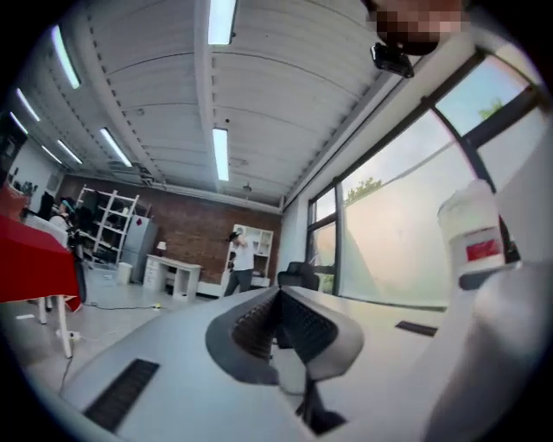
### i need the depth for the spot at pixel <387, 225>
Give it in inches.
45.0 in

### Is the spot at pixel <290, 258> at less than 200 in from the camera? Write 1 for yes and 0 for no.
1

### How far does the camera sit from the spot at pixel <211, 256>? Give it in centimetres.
309.0 cm

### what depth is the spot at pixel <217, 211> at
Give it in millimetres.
3415 mm

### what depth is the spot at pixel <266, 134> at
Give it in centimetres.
180.4 cm

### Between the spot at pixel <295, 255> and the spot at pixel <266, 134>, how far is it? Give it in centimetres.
226.5 cm

